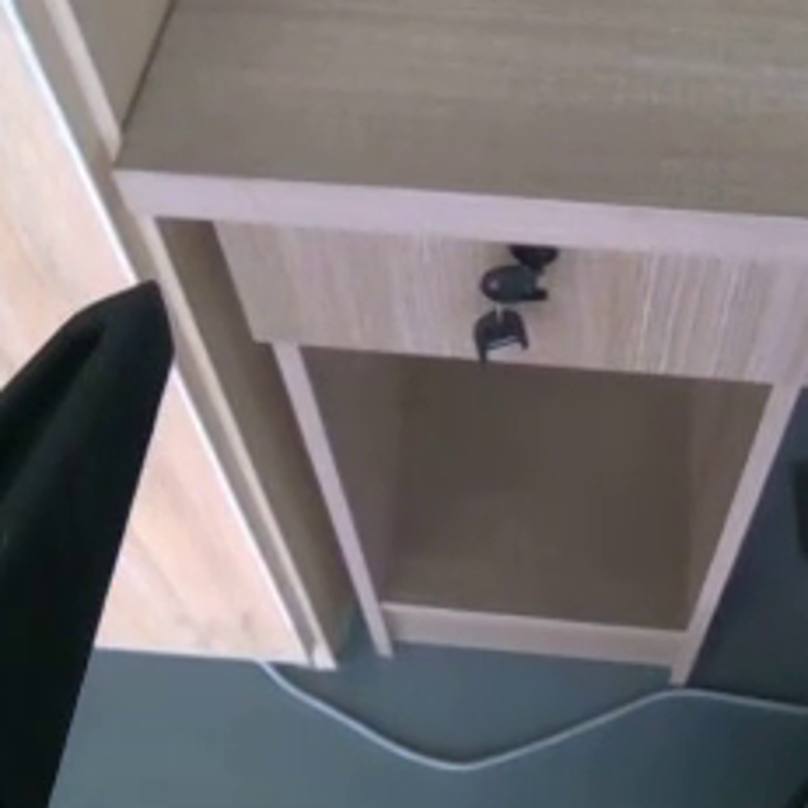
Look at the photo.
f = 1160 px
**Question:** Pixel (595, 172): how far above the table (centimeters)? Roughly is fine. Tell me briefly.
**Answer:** Pixel (595, 172) is 0 cm above the table.

